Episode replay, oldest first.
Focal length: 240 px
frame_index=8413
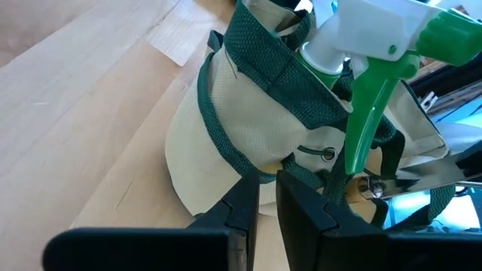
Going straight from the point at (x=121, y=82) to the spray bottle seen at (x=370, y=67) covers 19 centimetres.
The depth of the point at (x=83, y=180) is 16 centimetres.
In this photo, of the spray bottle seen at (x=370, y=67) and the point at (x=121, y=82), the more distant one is the point at (x=121, y=82).
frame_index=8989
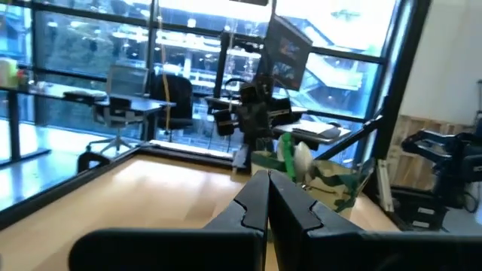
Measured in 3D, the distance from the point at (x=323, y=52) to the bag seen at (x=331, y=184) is 331 centimetres.
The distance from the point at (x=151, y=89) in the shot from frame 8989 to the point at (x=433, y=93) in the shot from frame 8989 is 347 centimetres.
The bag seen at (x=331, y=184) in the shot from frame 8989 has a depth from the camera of 41 centimetres.
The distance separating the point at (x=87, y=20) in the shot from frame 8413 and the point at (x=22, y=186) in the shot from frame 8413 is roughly 15 centimetres.
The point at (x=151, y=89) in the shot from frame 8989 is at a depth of 304 centimetres.
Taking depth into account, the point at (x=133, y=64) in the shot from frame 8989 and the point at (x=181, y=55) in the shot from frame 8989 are 68 centimetres apart.
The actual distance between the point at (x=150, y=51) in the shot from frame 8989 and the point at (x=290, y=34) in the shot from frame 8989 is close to 248 centimetres.
